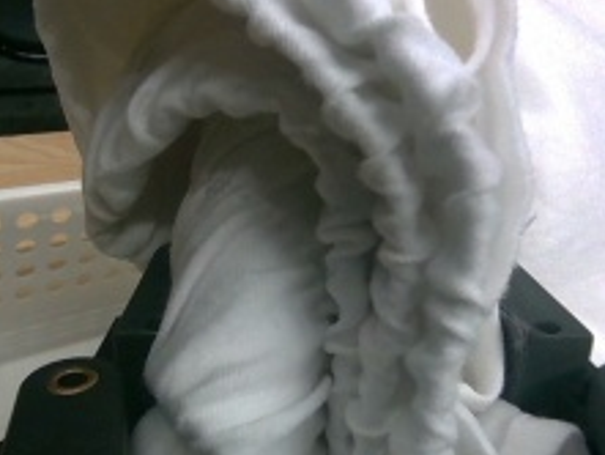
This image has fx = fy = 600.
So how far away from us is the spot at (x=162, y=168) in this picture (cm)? 8.9 centimetres
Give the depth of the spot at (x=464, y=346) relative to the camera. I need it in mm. 60 millimetres
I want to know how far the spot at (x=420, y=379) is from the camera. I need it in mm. 62 millimetres
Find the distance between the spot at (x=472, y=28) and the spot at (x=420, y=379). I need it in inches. 1.5 inches
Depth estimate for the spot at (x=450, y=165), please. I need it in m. 0.057 metres
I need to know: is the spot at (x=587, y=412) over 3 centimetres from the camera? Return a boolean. true
